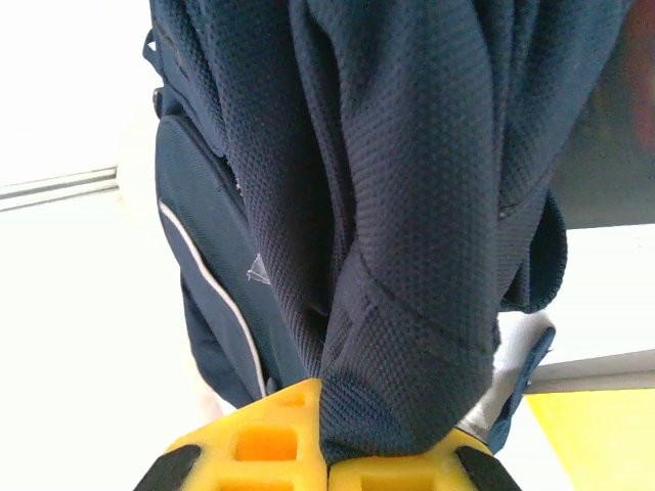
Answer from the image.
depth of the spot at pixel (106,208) 65.5 cm
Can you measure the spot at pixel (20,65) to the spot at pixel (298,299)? 48.4 cm
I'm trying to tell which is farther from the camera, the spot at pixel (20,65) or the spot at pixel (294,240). The spot at pixel (20,65)
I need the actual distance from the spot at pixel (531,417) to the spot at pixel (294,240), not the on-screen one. 20.7 cm
